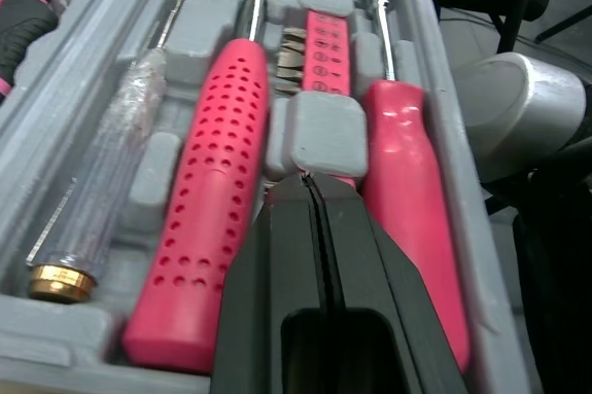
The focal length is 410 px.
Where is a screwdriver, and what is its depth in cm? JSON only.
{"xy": [403, 185], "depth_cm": 11.2}
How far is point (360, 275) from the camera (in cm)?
6.1
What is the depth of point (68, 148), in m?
0.104
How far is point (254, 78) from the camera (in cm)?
12.5
